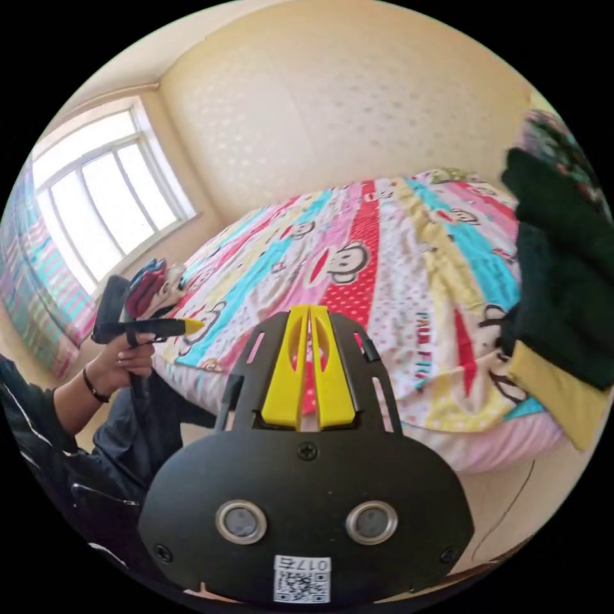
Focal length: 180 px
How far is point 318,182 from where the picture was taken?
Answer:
Around 1.45m.
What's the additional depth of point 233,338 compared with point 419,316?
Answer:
Around 0.10m.
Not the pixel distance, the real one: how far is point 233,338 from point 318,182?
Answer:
Around 1.70m.
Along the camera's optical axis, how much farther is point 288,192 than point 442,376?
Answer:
Around 1.41m.
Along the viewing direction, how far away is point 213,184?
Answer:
Around 1.70m.
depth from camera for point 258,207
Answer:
Around 1.82m.
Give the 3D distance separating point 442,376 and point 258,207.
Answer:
Around 2.21m.
